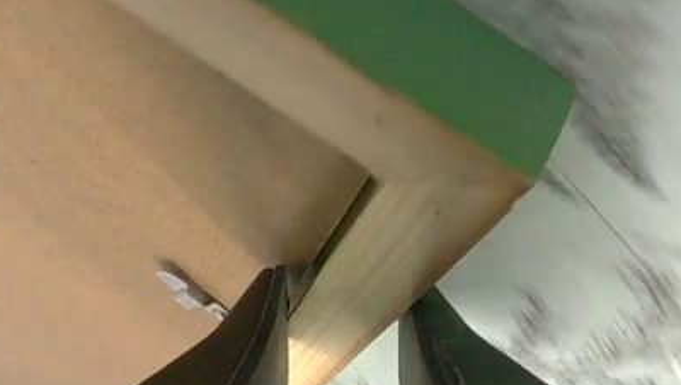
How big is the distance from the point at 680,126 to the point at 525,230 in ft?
0.11

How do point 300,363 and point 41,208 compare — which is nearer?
point 300,363

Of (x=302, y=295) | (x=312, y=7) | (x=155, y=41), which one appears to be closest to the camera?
(x=312, y=7)

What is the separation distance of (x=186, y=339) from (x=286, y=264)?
0.223 ft

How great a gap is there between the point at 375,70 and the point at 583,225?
0.05 metres

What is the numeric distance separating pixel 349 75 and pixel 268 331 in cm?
4.2

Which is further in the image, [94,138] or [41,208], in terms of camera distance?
[41,208]

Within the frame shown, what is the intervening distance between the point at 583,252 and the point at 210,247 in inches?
2.92

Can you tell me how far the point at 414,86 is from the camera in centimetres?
8.7

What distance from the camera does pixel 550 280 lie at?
127 mm

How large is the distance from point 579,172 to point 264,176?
5.1cm

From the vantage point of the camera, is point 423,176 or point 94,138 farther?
point 94,138

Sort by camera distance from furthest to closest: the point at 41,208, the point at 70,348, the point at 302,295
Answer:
the point at 70,348
the point at 41,208
the point at 302,295

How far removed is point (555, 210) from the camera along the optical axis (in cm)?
11.5

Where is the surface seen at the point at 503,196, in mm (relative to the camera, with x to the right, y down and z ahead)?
(20, 1, 91)

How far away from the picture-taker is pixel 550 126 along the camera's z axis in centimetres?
9.1

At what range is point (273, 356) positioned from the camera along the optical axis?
0.11 metres

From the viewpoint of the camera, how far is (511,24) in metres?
0.10

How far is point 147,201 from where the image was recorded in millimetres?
150

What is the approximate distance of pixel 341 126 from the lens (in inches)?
3.65

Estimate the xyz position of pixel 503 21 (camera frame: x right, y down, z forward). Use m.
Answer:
(0.021, -0.022, 0.095)

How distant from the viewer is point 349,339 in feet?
0.45

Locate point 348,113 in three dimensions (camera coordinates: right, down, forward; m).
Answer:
(0.001, -0.010, 0.091)
